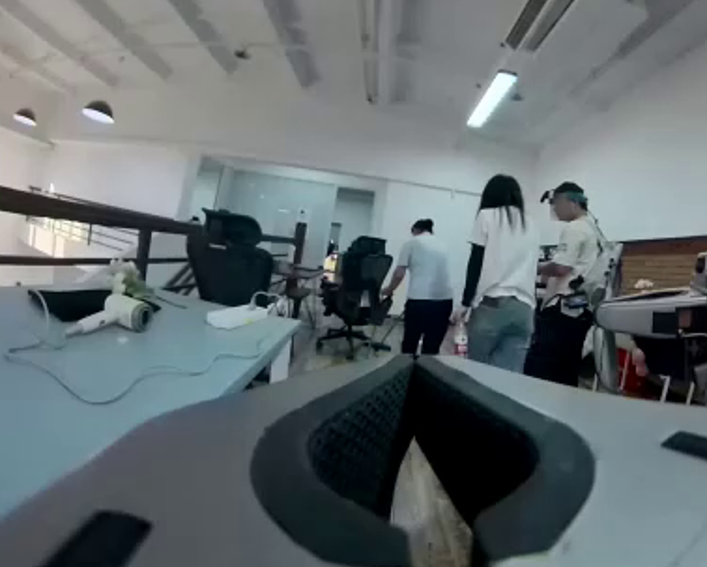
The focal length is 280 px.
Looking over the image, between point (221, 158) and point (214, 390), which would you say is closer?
point (214, 390)

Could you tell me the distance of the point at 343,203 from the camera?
6144 mm

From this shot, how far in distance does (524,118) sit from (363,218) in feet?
12.697

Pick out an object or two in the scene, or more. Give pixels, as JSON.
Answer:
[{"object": "hair dryer", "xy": [113, 319]}]

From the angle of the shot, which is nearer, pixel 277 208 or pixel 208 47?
pixel 208 47

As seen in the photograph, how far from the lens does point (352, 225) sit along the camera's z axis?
6.186 metres

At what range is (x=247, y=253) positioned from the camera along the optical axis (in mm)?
1380

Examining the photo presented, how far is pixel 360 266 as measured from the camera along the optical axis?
273.3 cm

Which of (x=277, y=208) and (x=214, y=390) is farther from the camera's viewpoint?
(x=277, y=208)

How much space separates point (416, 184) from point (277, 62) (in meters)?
2.988

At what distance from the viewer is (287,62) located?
3549 mm

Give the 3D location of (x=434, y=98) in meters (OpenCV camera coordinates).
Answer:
(1.160, -2.781, 3.514)

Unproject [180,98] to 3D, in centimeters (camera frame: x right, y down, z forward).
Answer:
(-338.0, -316.9, 424.8)

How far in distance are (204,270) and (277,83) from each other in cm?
419.8

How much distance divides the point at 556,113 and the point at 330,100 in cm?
351.3

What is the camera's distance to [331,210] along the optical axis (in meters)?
5.739

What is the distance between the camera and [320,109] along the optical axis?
4.054 metres

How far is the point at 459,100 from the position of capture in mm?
3387
